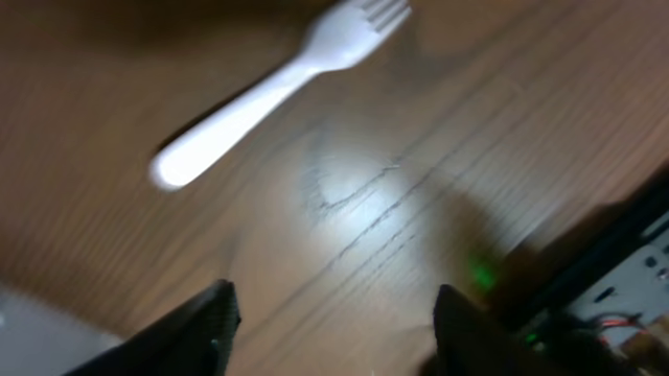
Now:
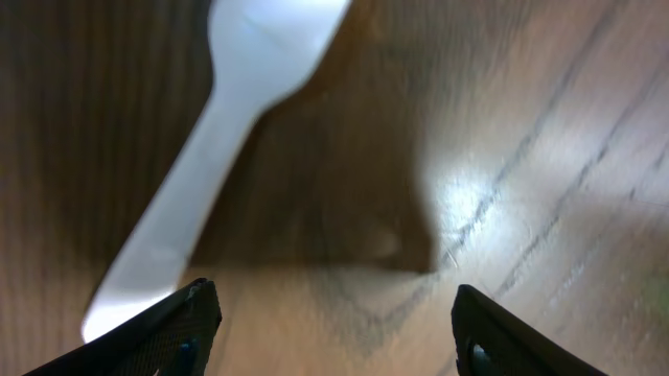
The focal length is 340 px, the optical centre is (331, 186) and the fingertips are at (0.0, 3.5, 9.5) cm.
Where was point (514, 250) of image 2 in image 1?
[406, 185]
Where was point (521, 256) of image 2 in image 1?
[408, 190]
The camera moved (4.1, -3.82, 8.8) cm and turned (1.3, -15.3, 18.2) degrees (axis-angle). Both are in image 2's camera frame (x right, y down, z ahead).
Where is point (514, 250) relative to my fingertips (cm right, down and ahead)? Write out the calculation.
Same point in image 1: (406, 185)
Lens distortion: small
Without the rotation = (406, 185) rotated by (-1.3, 15.3, -18.2) degrees = (505, 152)
Parallax in y = 152 - 250 = -98 px
Pixels from centre = 152 - 186 = -34 px
Depth = (focal length × move down - pixels from centre × move ahead) / parallax = (340 × (-3.82) - (-34) × 8.8) / (-98) = (-1298.8 - (-299.2)) / (-98) = -999.6 / (-98) = 10.2 cm
Right of the camera = (x - centre x) × depth / focal length = (514 - 331) × 10.2 / 340 = 5.5 cm
Down from the camera = (y - centre y) × depth / focal length = (250 - 186) × 10.2 / 340 = 1.9 cm
From the fingertips = (right, down, depth) - fingertips = (5.5, 1.9, 10.2) - (0.0, 3.5, 9.5) = (5.5, -1.6, 0.7) cm
Would closing now pinch that exact spot? no
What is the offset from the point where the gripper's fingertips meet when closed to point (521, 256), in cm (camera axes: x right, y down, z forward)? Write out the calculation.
Same point in image 1: (408, 190)
Lens distortion: small
Without the rotation = (408, 190) rotated by (-1.3, 15.3, -18.2) degrees = (509, 156)
Parallax in y = 156 - 256 = -100 px
Pixels from centre = 156 - 186 = -30 px
Depth = (focal length × move down - pixels from centre × move ahead) / parallax = (340 × (-3.82) - (-30) × 8.8) / (-100) = (-1298.8 - (-264)) / (-100) = -1034.8 / (-100) = 10.3 cm
Right of the camera = (x - centre x) × depth / focal length = (521 - 331) × 10.3 / 340 = 5.8 cm
Down from the camera = (y - centre y) × depth / focal length = (256 - 186) × 10.3 / 340 = 2.1 cm
From the fingertips = (right, down, depth) - fingertips = (5.8, 2.1, 10.3) - (0.0, 3.5, 9.5) = (5.8, -1.4, 0.8) cm
Would closing now pinch that exact spot? no
